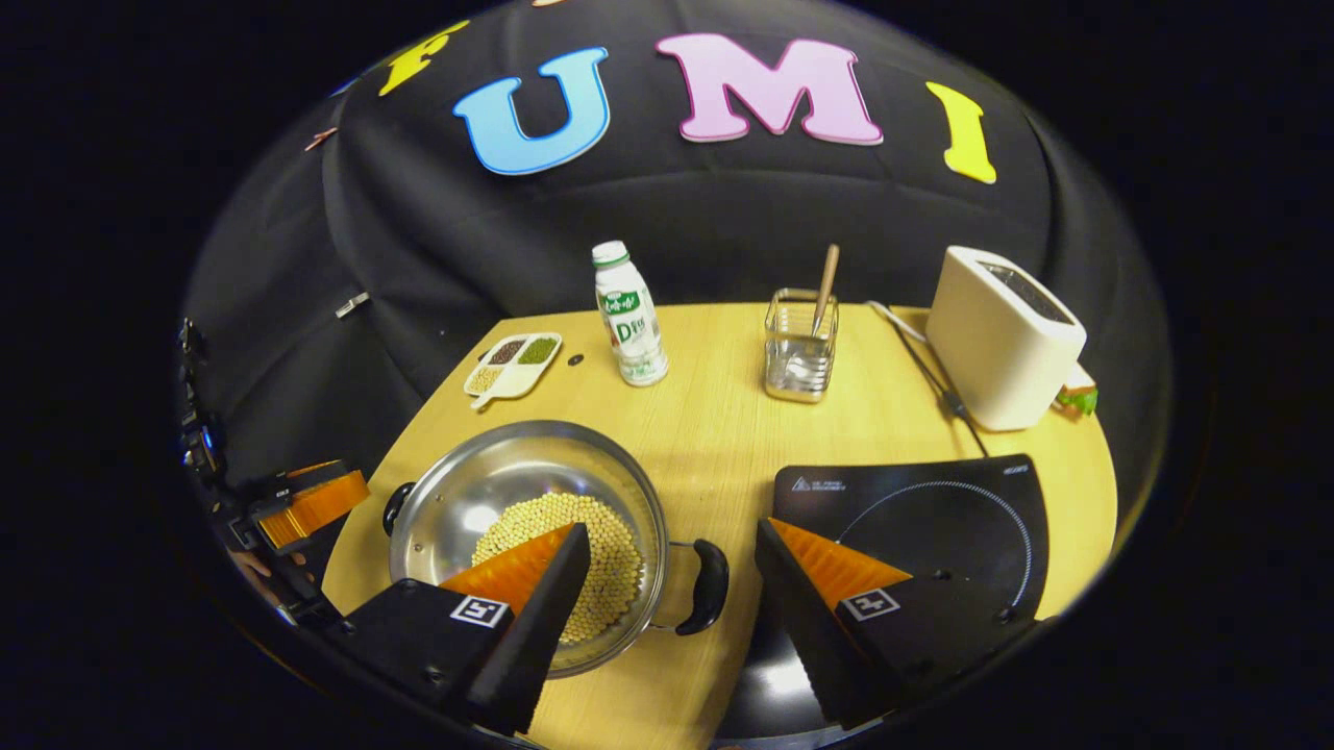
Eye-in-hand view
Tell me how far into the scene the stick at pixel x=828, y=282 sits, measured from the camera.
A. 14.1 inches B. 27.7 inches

A. 14.1 inches

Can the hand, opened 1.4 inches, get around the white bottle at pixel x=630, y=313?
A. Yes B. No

B. No

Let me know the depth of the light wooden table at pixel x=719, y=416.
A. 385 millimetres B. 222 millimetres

A. 385 millimetres

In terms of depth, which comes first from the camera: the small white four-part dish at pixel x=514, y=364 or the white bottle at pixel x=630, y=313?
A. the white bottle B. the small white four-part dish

A. the white bottle

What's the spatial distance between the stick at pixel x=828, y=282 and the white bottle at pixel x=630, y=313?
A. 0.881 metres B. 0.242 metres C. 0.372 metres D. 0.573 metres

B. 0.242 metres

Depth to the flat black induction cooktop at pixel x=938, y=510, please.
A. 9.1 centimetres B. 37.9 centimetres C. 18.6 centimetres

C. 18.6 centimetres

